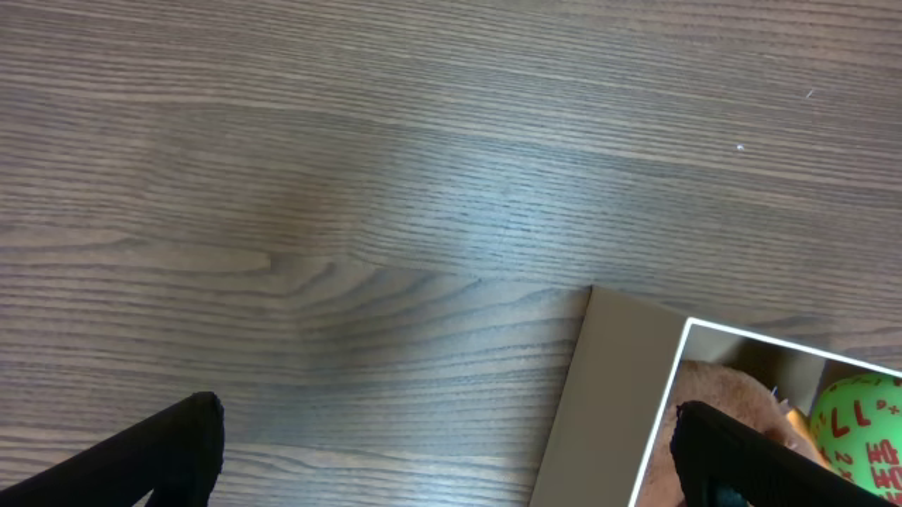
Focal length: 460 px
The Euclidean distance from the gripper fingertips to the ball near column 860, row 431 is 244 mm.
